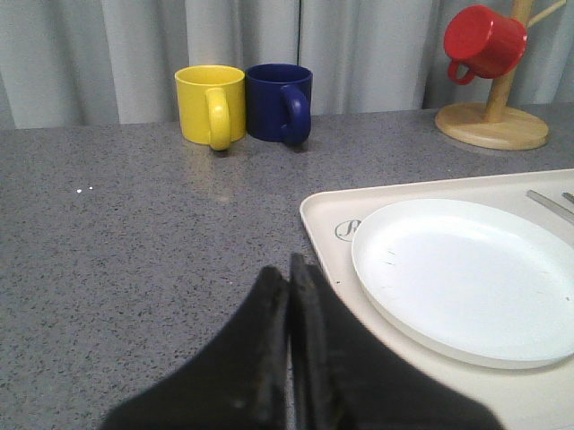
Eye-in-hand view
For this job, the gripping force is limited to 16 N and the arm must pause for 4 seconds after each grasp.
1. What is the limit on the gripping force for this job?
16 N
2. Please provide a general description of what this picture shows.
The picture shows a dark speckled countertop with a yellow mug and a blue mug near the back, a red mug on a wooden stand, and a white plate in a pale tray, with a blurred dark gripper in the foreground.
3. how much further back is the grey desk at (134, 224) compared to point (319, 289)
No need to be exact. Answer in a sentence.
With point (319, 289) set to zero depth, the grey desk at (134, 224) sits at 32 centimetres.
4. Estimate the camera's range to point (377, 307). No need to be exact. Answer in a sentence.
The distance between the lens and point (377, 307) is 32 centimetres.
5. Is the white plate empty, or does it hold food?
The white plate is empty.
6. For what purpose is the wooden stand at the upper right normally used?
It is normally used for hanging and storing mugs.
